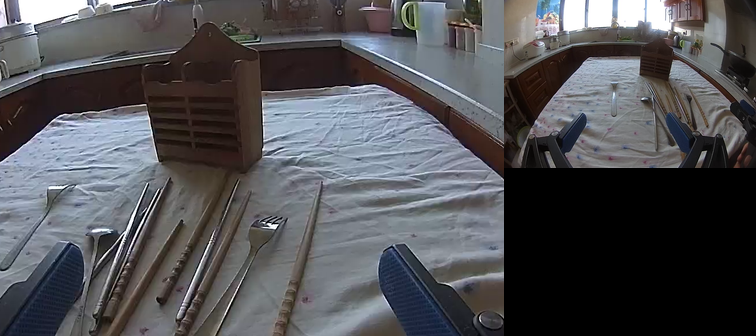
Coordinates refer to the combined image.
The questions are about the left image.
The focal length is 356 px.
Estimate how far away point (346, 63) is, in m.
1.322
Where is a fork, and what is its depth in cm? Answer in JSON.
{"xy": [259, 236], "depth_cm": 31.0}
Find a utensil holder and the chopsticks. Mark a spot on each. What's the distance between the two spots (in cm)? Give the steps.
Utensil holder: at (203, 107), depth ≈ 43.7 cm
Chopsticks: at (297, 268), depth ≈ 26.3 cm
Offset in the image plane ≈ 16.6 cm
Depth offset = 43.7 - 26.3 = 17.4 cm
Total distance = sqrt(offset in the image plane^2 + depth offset^2) = sqrt(16.6^2 + 17.4^2) = 24.0 cm
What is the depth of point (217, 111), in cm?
43.0
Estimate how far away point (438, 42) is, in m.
1.060
